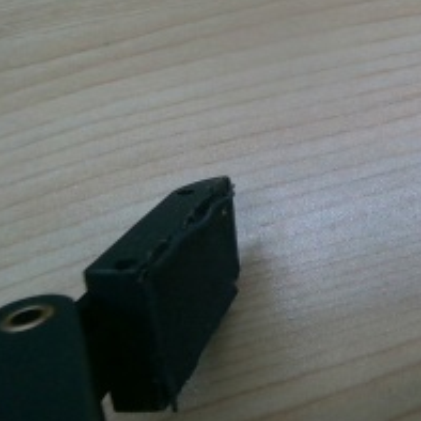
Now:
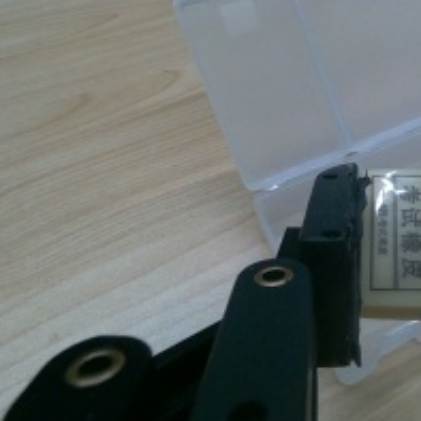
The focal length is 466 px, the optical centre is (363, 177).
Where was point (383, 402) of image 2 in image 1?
out of view
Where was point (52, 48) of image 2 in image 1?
out of view
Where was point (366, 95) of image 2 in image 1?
out of view
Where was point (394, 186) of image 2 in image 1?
out of view
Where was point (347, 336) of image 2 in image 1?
on the gripper
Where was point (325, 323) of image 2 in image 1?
on the gripper
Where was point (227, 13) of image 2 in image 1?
out of view
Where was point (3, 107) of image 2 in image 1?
out of view
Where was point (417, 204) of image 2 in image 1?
out of view
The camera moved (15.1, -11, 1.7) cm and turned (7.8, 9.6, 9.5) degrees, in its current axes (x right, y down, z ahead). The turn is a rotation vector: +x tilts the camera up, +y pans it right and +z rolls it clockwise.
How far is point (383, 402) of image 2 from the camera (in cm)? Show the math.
Same point in image 1: out of view, so can't triangulate
Depth ≈ 14.7 cm
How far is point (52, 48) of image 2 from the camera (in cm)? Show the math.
Same point in image 1: out of view, so can't triangulate
Depth ≈ 24.2 cm
